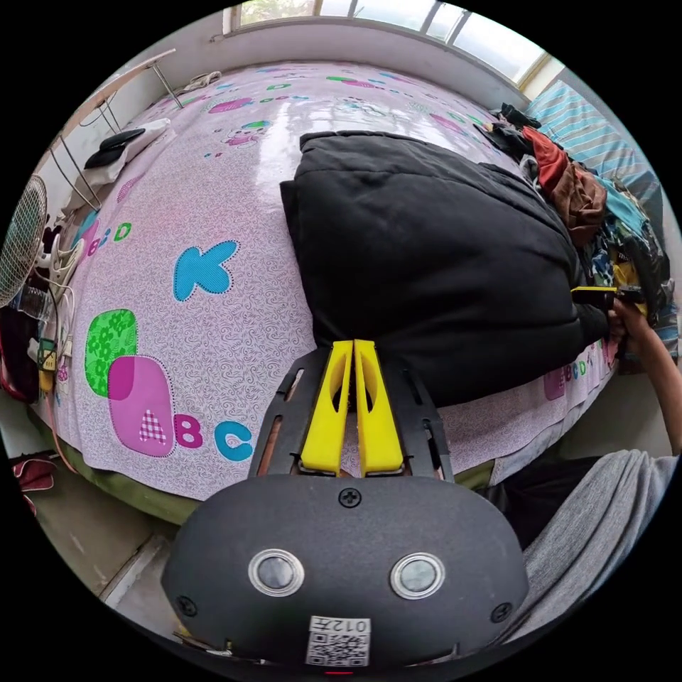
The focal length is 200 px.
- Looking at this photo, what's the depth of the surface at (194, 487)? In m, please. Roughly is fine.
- The depth is 0.14 m.
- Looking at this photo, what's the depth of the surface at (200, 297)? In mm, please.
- It's about 174 mm away.
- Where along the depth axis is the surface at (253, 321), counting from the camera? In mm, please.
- Its depth is about 180 mm.
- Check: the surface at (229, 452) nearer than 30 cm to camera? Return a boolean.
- True
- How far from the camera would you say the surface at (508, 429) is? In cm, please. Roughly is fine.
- Estimated at 20 cm.
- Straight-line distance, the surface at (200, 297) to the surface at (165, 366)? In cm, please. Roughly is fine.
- 8 cm or so.
